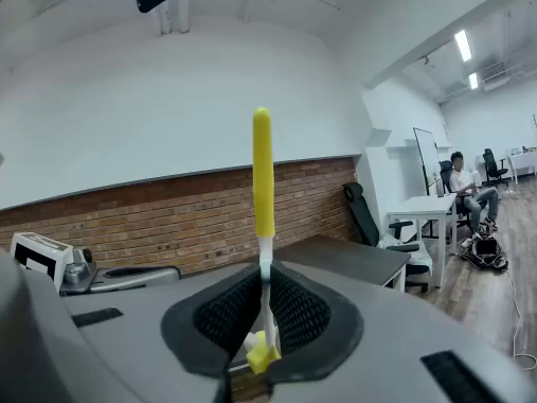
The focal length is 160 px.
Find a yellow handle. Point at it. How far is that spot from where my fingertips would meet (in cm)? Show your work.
Where the fingertips would meet: at (259, 258), depth ≈ 10.7 cm
Yellow handle: at (264, 175), depth ≈ 10.1 cm
Forward = object depth − fingertip depth = 10.1 − 10.7 = -0.6 cm
Right of the fingertips ≈ 0.4 cm
Down from the fingertips ≈ -5.8 cm
Straight-line distance = √(forward² + right² + down²) = √((-0.6)² + 0.4² + (-5.8)²) = 5.8 cm
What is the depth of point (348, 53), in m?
1.40
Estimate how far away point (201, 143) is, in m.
0.99
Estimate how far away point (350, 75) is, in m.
1.48
